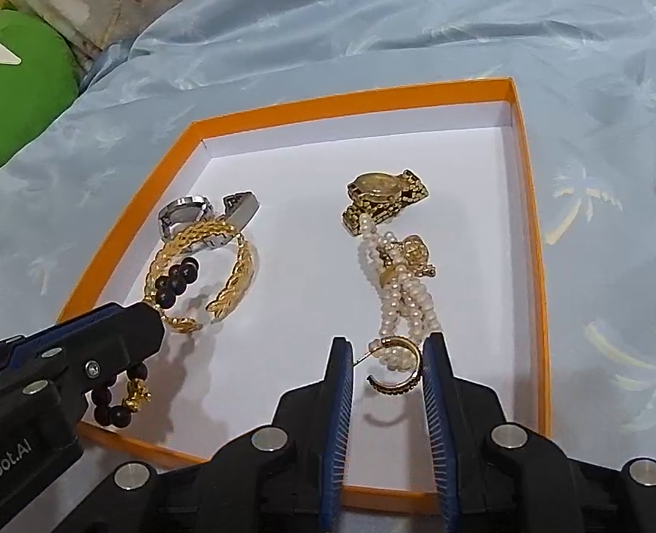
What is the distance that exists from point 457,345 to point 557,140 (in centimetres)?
13.4

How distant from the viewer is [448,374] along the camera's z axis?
0.329 feet

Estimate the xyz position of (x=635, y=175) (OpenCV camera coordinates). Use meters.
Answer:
(0.146, -0.043, 0.178)

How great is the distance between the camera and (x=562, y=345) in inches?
5.71

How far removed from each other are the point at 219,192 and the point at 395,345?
0.533 feet

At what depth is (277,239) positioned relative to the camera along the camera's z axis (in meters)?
0.230

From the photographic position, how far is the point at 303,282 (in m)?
0.205

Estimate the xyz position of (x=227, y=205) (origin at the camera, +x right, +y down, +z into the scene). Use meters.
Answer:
(-0.056, -0.033, 0.246)

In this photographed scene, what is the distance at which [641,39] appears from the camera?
237mm

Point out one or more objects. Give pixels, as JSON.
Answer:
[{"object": "pearl strand", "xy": [404, 299]}, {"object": "gold hoop earring", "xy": [397, 368]}]

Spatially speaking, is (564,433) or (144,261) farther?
(144,261)

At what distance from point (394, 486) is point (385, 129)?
197 mm

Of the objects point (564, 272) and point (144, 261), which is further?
point (144, 261)

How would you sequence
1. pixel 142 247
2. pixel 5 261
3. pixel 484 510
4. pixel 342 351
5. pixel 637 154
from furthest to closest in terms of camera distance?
pixel 5 261 → pixel 142 247 → pixel 637 154 → pixel 342 351 → pixel 484 510

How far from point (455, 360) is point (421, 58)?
24.5cm

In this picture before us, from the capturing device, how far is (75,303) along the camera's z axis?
0.664 ft

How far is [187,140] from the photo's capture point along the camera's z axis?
0.285m

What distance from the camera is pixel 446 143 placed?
9.41 inches
